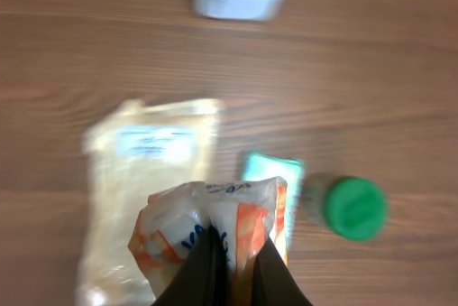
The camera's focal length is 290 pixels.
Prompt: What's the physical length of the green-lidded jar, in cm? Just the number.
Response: 10.4

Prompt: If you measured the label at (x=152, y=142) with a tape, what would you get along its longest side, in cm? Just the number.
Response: 8.2

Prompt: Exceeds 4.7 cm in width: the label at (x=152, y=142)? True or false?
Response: false

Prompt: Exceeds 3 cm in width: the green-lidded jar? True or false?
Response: true

